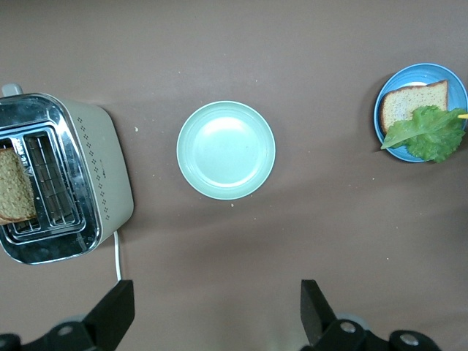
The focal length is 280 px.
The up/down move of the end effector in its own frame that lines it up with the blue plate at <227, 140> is 4.1 inches up.
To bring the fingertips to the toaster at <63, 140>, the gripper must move 9.3 inches left, 3.7 inches up and 9.7 inches forward.
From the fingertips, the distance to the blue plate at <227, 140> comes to 17.5 inches.
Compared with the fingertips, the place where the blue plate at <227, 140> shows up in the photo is higher.
